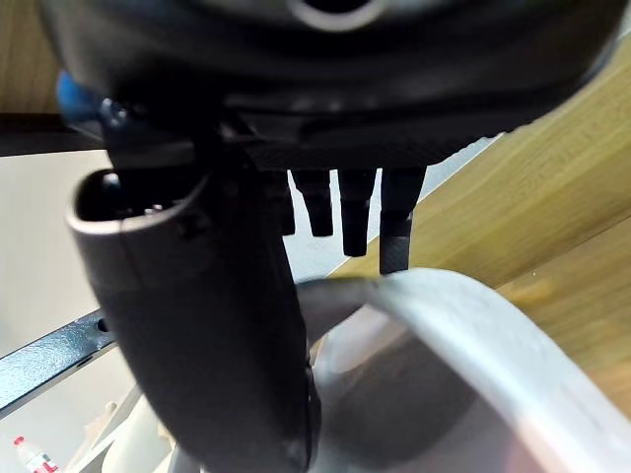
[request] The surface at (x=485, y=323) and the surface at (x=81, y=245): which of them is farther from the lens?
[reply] surface at (x=485, y=323)
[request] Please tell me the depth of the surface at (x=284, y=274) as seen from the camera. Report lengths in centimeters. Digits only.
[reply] 6.7
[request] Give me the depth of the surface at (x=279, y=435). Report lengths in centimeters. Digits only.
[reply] 7.2
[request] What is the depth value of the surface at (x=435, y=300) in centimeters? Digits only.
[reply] 8.7
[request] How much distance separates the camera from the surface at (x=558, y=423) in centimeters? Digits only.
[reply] 6.8
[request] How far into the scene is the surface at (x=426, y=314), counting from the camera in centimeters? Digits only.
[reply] 8.6
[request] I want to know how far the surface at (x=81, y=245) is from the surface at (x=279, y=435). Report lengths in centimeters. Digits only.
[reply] 6.0
